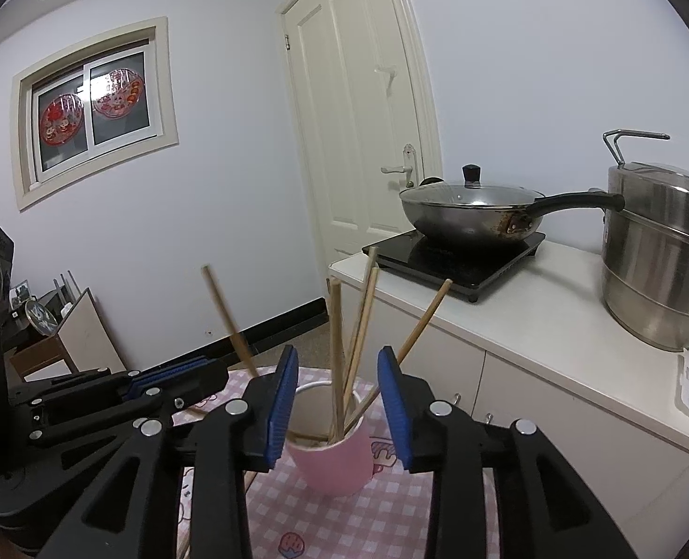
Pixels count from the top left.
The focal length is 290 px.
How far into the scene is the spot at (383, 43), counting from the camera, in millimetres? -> 784
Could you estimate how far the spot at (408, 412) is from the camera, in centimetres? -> 7.8
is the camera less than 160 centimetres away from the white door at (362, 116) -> yes
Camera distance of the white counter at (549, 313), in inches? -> 14.2
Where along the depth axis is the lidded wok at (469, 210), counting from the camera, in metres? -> 0.427
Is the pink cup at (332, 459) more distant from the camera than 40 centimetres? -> no
